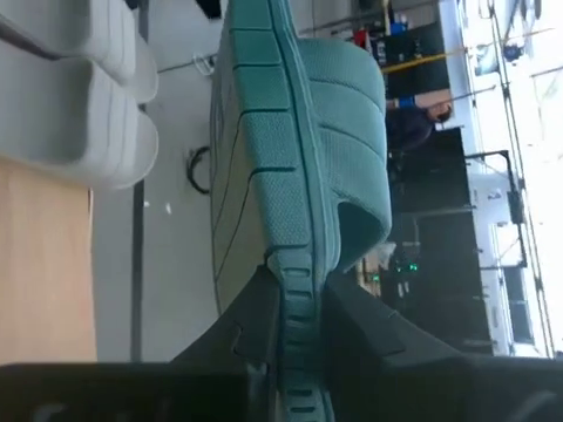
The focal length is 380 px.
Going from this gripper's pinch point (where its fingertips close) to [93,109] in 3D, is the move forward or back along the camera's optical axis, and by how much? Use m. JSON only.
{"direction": "forward", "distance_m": 0.204}

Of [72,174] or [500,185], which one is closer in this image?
[72,174]

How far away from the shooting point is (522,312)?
3.74m

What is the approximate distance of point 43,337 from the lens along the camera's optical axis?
308 mm

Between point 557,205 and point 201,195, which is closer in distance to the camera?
point 201,195

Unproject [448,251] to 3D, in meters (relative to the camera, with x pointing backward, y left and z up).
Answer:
(-3.554, -1.531, -0.373)

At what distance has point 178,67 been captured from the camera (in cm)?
244.0

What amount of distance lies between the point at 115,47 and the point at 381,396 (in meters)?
0.38

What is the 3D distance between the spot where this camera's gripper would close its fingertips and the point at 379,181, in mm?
42

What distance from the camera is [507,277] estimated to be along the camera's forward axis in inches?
148.41

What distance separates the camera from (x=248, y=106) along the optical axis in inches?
4.31

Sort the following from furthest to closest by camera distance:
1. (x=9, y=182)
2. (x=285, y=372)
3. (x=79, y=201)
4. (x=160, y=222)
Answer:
(x=160, y=222)
(x=79, y=201)
(x=9, y=182)
(x=285, y=372)

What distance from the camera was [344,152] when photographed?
0.12 m

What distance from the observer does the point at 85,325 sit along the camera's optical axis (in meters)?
0.35

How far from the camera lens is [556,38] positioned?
3.65 m

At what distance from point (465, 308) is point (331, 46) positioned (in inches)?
150.78

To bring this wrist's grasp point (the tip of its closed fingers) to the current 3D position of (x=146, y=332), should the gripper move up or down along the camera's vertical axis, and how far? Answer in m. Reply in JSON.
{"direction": "down", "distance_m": 0.573}

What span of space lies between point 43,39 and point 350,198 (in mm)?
327

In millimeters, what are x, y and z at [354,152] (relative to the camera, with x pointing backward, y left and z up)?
(-121, -23, 18)

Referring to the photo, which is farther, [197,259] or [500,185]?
[500,185]

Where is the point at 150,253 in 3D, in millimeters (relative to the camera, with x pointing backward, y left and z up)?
(-1914, 670, -219)

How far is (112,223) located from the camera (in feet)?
5.53

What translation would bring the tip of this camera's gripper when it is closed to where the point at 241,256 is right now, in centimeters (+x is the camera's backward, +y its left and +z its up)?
(-0.9, 1.8, 0.6)

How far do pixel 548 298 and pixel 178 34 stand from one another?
13.079ft

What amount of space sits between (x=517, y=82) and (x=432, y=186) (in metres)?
1.34

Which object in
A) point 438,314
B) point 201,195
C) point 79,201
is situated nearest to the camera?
point 79,201

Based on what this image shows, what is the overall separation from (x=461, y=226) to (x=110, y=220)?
3064 mm
